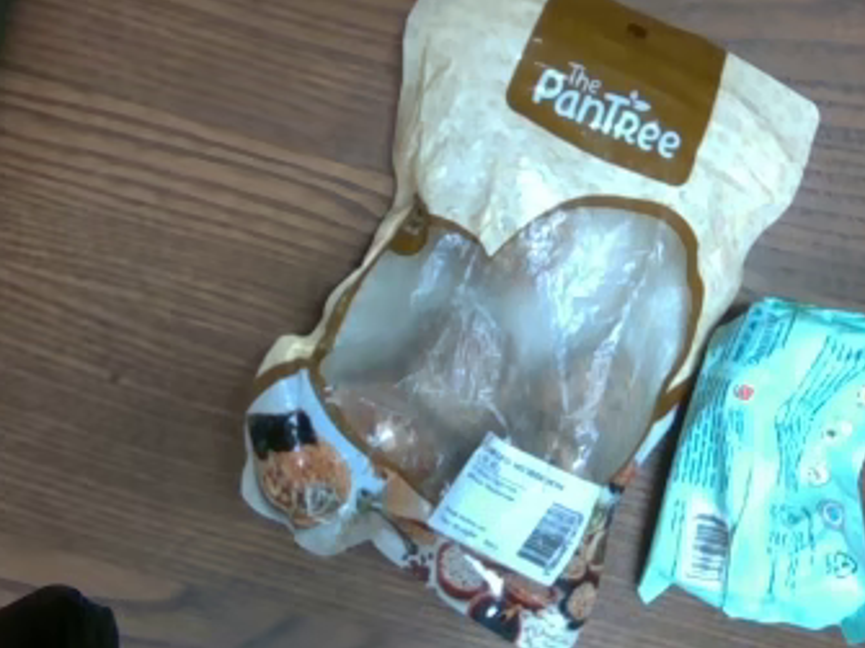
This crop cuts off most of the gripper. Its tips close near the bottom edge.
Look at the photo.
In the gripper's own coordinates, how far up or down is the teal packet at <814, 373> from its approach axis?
The up/down offset of the teal packet at <814, 373> from the tool axis, in the gripper's frame, is 6.3 cm down.
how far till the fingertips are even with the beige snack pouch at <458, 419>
16.4 cm from the fingertips.
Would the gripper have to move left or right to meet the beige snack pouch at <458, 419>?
My answer: left.
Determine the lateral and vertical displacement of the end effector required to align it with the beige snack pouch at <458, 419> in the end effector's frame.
The gripper should go 1.4 cm to the left and 7.1 cm down.
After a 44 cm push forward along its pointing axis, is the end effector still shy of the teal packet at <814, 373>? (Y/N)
N.
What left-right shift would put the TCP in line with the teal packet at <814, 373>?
My estimate is 10.6 cm to the right.
